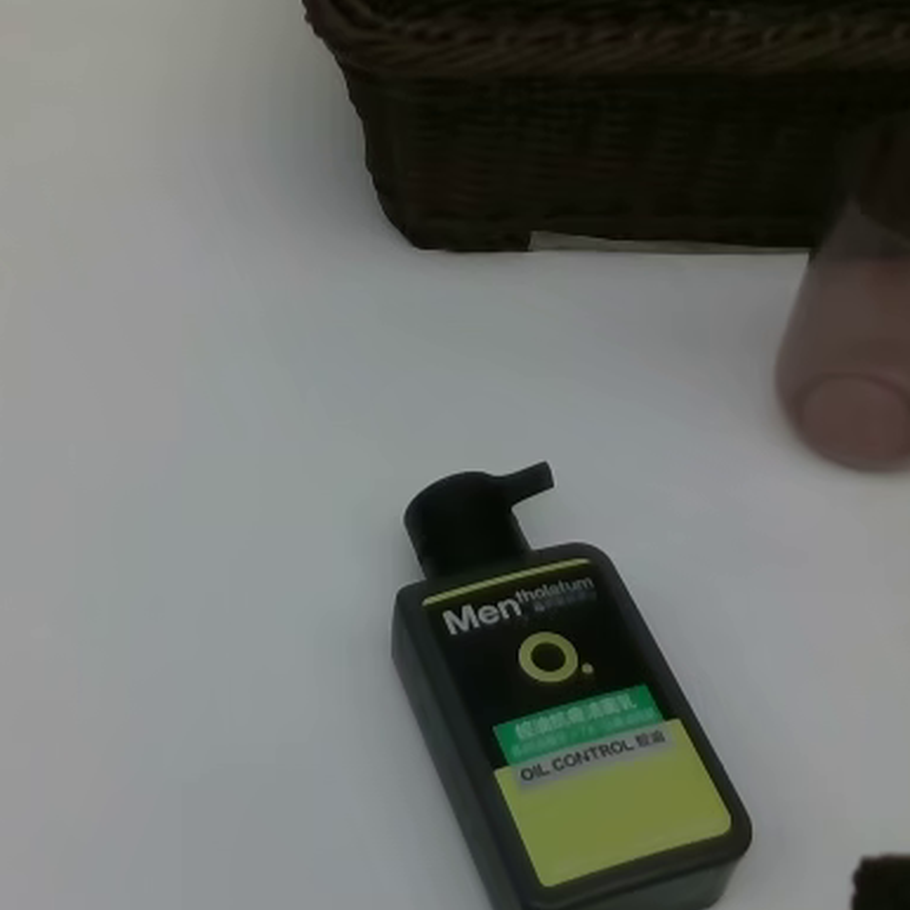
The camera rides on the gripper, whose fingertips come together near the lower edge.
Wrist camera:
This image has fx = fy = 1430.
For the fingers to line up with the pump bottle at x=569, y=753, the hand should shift 5.7 cm right.
